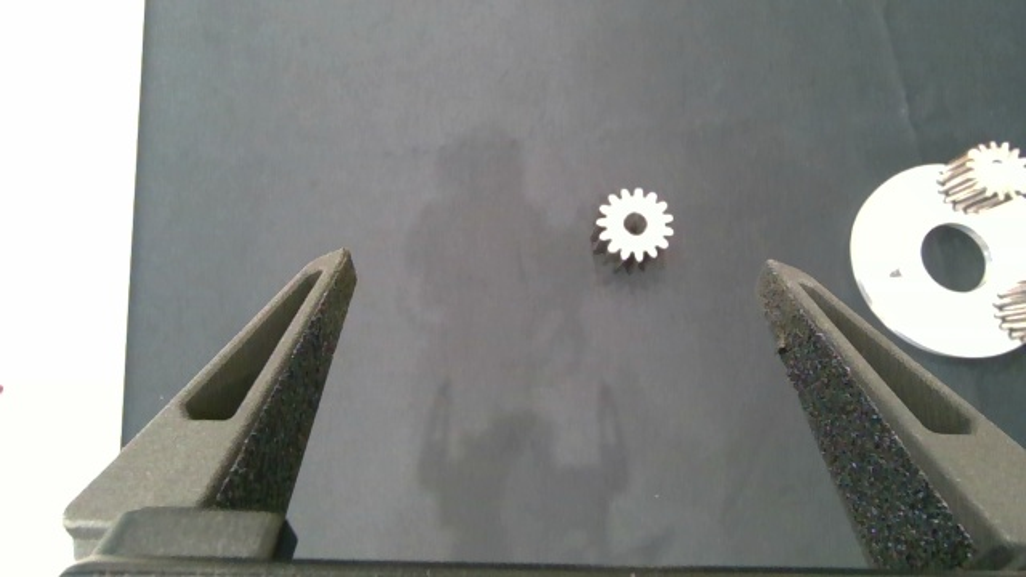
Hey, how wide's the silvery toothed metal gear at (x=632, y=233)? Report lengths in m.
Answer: 0.047 meters.
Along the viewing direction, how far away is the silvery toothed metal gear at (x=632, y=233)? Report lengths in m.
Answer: 0.358 meters.
